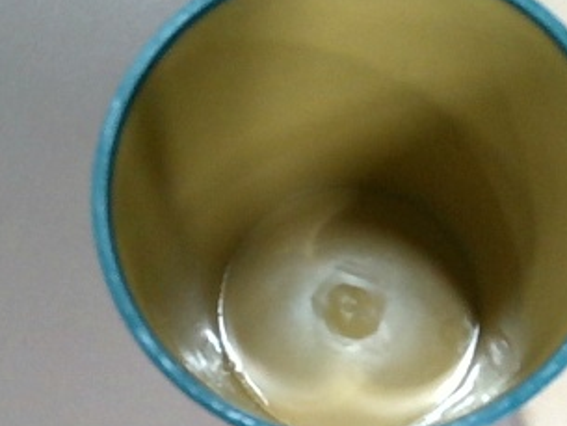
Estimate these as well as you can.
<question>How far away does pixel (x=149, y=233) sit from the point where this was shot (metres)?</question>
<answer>0.130 metres.</answer>
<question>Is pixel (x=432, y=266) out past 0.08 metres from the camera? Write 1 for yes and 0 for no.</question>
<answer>1</answer>
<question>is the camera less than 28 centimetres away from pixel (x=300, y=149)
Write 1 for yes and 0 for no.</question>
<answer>1</answer>
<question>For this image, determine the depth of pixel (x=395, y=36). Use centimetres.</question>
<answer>13.4 centimetres.</answer>
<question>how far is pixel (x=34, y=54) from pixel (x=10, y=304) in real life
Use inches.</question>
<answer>4.9 inches.</answer>
